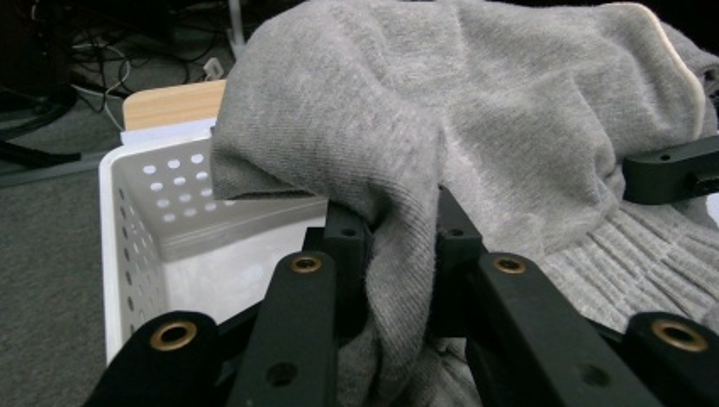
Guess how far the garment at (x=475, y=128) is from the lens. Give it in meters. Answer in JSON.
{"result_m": 0.134}
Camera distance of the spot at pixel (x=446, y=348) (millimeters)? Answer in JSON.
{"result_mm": 88}
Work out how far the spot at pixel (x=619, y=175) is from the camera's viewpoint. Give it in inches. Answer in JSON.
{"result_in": 5.8}
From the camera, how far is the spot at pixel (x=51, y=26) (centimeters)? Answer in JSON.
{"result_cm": 131.6}
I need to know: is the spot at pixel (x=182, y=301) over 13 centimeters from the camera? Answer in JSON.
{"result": true}
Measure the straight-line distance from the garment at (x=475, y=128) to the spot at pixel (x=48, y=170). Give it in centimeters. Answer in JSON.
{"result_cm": 142.1}
